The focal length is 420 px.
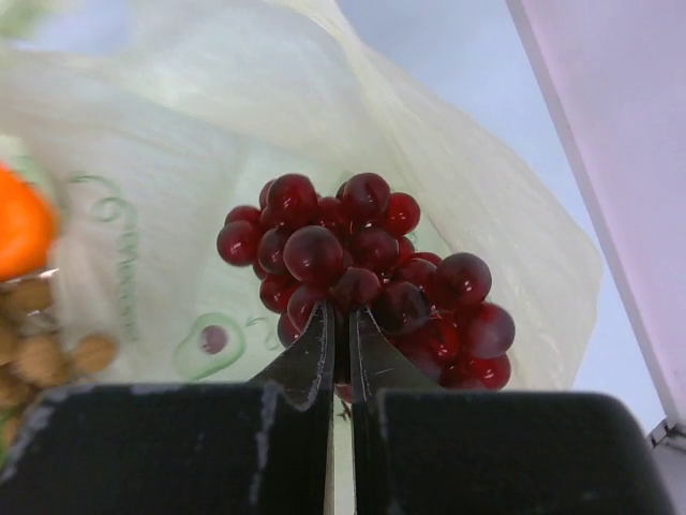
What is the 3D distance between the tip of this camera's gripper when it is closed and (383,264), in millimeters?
22

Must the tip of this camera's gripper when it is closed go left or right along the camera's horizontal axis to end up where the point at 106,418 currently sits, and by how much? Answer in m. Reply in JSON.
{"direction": "left", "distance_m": 0.018}

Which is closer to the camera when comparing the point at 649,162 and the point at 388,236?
the point at 388,236

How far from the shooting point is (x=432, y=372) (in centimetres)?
14.2

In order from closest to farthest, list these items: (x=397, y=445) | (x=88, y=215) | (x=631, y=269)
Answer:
(x=397, y=445), (x=88, y=215), (x=631, y=269)

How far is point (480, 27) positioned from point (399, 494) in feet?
1.582

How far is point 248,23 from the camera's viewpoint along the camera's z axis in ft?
1.120

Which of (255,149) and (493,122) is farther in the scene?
(493,122)

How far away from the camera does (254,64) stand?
342 millimetres

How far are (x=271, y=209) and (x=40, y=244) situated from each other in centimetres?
18.7

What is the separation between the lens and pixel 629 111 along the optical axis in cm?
41.5

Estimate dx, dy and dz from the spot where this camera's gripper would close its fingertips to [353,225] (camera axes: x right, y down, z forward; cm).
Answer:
(0.5, -2.9, 1.8)

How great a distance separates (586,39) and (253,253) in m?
0.428

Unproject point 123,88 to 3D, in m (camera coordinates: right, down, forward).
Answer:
(-0.166, -0.126, 0.314)

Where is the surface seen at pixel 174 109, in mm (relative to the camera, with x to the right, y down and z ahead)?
(-132, -114, 326)

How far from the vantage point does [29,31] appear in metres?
0.293

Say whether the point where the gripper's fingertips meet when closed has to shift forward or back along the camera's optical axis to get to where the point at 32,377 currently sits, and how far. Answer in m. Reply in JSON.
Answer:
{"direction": "forward", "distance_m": 0.097}

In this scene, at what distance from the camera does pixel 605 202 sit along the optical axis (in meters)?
0.487

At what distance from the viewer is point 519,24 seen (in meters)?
0.440

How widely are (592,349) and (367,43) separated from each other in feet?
1.417

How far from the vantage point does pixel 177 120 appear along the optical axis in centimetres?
32.7

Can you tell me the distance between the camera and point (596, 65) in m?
0.418

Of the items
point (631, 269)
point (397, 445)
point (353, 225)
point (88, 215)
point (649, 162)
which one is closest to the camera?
point (397, 445)

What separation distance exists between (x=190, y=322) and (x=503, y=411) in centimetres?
33.2

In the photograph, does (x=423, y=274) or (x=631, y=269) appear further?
(x=631, y=269)

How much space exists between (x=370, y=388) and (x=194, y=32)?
346 millimetres

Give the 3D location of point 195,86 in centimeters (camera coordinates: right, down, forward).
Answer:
(-11.7, -13.4, 33.1)
